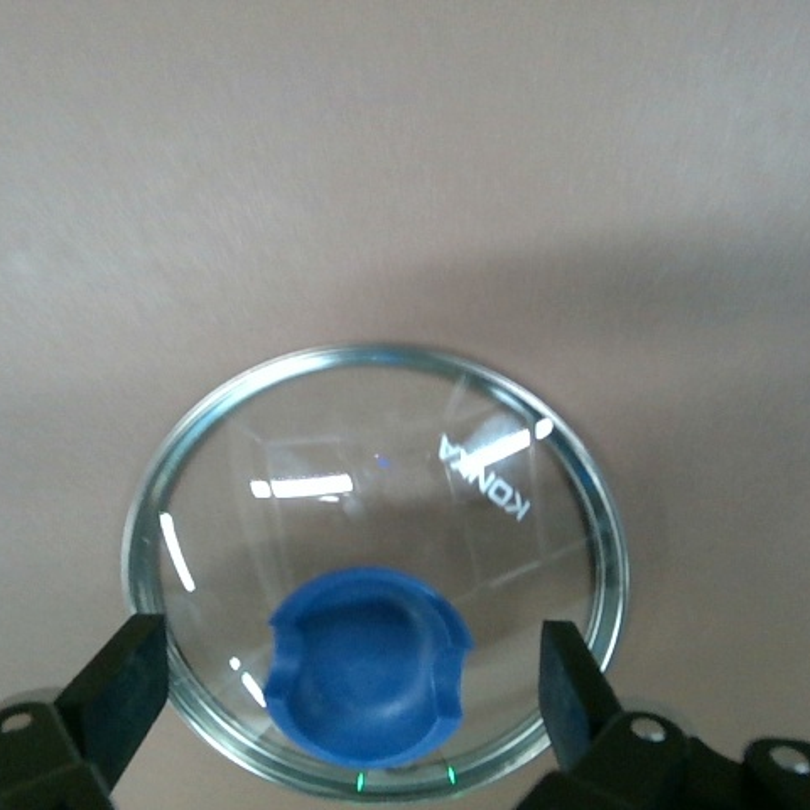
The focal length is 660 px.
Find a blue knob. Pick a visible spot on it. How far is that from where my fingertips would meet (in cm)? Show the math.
Where the fingertips would meet: pixel (354, 659), depth ≈ 16.4 cm
Blue knob: pixel (365, 660), depth ≈ 17.8 cm
Forward = object depth − fingertip depth = 17.8 − 16.4 = 1.4 cm
Right of the fingertips ≈ 0.2 cm
Down from the fingertips ≈ 0.5 cm
Straight-line distance = √(forward² + right² + down²) = √(1.4² + 0.2² + 0.5²) = 1.5 cm
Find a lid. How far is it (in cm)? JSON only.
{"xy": [375, 490], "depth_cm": 22.3}
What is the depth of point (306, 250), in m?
0.21
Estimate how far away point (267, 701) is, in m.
0.18
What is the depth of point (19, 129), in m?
0.20
